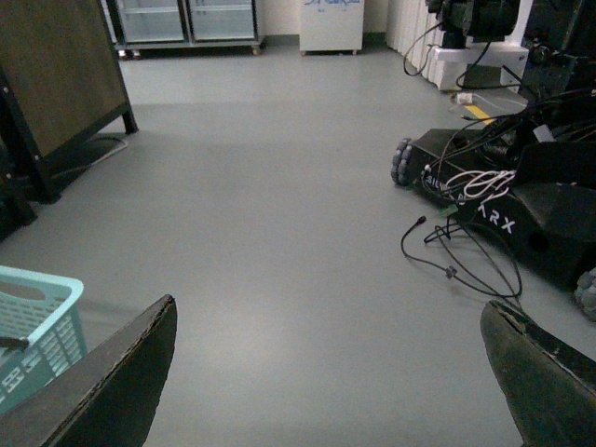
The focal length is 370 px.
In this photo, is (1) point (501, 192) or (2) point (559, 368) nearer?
(2) point (559, 368)

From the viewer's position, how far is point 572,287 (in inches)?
29.68

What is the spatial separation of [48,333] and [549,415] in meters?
0.59

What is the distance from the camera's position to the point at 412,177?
3.719 feet

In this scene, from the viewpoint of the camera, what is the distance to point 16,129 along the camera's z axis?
3.529ft

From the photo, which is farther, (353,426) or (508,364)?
(353,426)

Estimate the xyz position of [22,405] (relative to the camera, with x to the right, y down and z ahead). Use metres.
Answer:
(-0.046, 0.030, 0.061)

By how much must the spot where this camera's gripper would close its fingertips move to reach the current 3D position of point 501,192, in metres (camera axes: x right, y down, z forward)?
(0.461, -0.105, 0.751)

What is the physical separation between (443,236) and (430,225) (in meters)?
0.06

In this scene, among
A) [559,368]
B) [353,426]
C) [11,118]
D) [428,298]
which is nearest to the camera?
[559,368]

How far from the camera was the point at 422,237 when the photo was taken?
96.8 centimetres

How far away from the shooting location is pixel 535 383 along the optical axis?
8.0 centimetres

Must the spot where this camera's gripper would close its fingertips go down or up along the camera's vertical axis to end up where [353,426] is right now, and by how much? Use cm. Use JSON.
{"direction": "down", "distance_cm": 28.6}

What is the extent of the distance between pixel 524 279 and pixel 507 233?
4.33 inches

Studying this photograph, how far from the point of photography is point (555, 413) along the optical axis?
0.245 ft

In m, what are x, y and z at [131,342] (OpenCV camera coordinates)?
(-0.035, 0.024, 0.078)

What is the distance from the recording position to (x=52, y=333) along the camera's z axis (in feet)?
1.68

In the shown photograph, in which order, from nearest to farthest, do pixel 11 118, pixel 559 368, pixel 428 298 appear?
pixel 559 368 → pixel 428 298 → pixel 11 118

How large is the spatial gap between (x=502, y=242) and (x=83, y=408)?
95.9 centimetres

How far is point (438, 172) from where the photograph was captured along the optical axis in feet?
3.25

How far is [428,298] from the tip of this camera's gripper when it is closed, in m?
0.75

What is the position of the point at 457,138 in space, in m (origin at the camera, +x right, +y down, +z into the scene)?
(0.467, -0.263, 1.082)

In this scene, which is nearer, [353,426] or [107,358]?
[107,358]

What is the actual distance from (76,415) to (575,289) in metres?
0.92

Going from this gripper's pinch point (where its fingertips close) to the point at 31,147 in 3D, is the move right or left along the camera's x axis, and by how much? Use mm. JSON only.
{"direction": "left", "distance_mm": 821}

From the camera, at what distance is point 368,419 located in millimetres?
579

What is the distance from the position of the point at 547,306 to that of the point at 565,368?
82.0 centimetres
